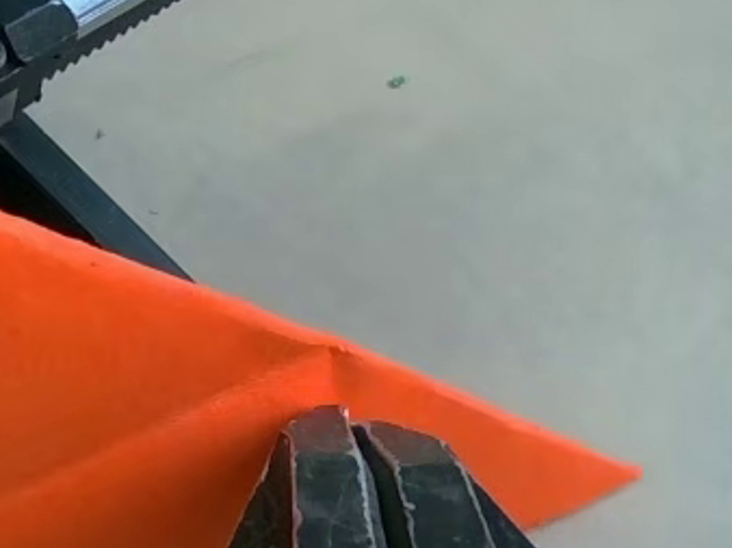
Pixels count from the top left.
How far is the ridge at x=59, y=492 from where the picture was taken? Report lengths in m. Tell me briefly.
The depth of the ridge at x=59, y=492 is 0.09 m.
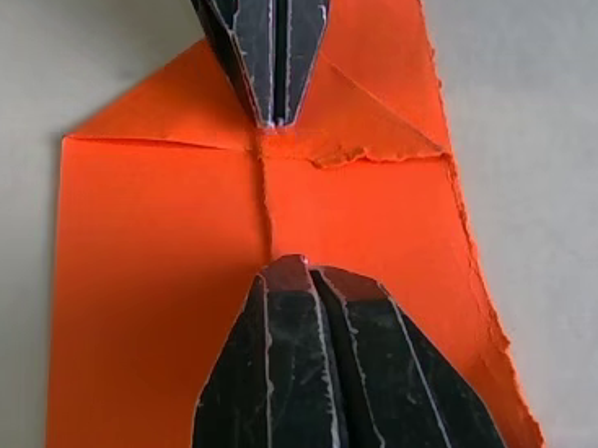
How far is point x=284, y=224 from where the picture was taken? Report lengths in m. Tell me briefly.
The depth of point x=284, y=224 is 0.11 m.
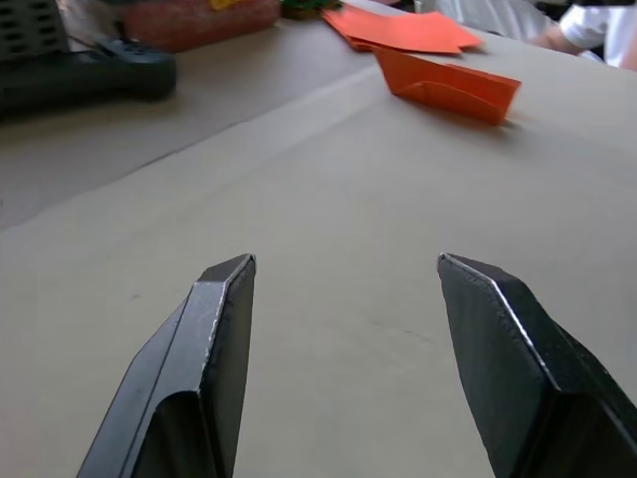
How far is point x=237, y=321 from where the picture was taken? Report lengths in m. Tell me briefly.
The depth of point x=237, y=321 is 0.08 m.
